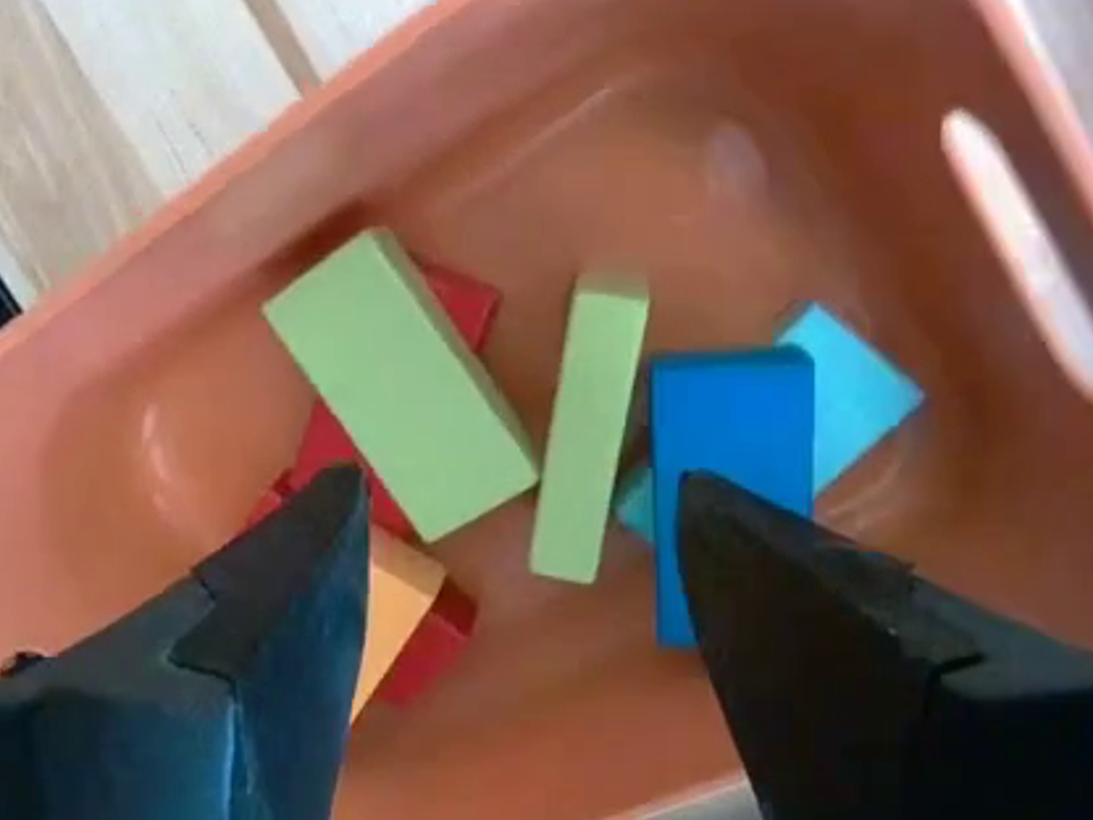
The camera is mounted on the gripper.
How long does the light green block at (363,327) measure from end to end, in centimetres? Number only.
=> 6.1
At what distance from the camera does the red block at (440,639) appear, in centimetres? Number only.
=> 19.9
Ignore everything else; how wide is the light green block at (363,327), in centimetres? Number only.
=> 3.0
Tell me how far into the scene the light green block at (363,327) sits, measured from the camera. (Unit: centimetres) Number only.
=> 17.3
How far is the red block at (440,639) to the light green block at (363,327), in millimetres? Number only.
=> 78
